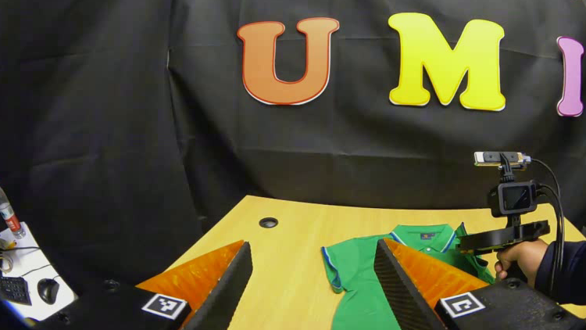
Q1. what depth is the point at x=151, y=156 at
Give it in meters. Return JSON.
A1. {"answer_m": 0.748}

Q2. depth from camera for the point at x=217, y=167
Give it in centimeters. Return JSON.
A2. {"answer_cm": 87.6}

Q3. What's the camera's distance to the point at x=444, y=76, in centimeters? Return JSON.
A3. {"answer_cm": 53.7}

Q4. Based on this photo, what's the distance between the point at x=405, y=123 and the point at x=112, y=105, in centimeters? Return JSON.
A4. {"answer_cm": 86.9}

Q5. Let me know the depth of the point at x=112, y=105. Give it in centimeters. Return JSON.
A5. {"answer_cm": 60.3}

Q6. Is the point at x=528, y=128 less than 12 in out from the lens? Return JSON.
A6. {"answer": false}

